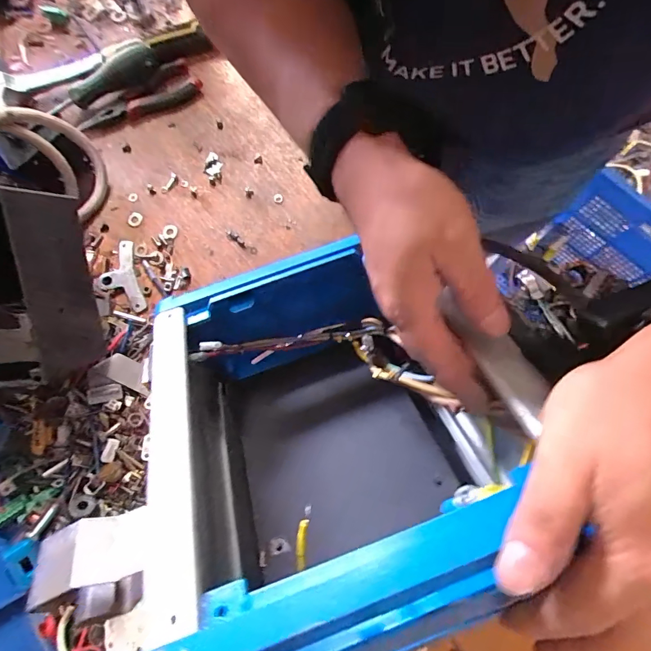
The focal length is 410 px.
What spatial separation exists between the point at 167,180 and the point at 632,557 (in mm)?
508

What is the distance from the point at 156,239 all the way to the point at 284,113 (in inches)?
10.57

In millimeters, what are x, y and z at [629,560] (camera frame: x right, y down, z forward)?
(106, 82, 144)

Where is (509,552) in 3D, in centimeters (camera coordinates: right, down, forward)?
(7.0, 8.6, 15.7)

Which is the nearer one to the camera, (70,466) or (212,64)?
(70,466)

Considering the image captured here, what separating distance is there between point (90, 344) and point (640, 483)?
41.0 centimetres

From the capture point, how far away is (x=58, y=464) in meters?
0.39

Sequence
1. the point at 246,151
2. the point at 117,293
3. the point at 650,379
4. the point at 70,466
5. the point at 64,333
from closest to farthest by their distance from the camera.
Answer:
the point at 650,379 → the point at 64,333 → the point at 70,466 → the point at 117,293 → the point at 246,151

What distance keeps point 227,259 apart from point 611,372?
1.249ft

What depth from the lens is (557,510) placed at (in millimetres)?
151

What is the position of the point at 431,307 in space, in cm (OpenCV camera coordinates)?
(5.4, -0.9, 21.2)

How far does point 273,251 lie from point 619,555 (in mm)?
396

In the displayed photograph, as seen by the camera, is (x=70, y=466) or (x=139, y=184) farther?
(x=139, y=184)

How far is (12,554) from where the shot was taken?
1.167 feet

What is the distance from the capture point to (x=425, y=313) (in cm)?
21.2

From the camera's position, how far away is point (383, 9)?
0.827ft

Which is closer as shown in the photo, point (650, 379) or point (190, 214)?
point (650, 379)

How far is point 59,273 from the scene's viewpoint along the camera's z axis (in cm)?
34.2

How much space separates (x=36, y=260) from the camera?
0.32 meters

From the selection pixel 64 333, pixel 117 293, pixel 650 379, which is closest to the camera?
pixel 650 379

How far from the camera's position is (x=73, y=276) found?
1.184 ft

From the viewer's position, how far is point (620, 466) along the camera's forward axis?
0.480 ft

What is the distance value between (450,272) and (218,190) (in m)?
0.35
